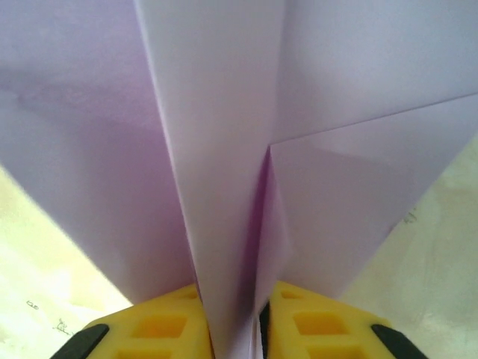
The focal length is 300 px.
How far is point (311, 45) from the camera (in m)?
0.08
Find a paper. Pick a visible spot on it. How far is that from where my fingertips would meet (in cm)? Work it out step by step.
Where the fingertips would meet: pixel (241, 293), depth ≈ 9.3 cm
Paper: pixel (142, 120), depth ≈ 8.8 cm
Ahead = object depth − fingertip depth = 8.8 − 9.3 = -0.5 cm
Right of the fingertips ≈ -3.0 cm
Down from the fingertips ≈ -5.4 cm
Distance = √(ahead² + right² + down²) = √((-0.5)² + (-3.0)² + (-5.4)²) = 6.2 cm
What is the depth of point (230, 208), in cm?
8.6
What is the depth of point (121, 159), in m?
0.09
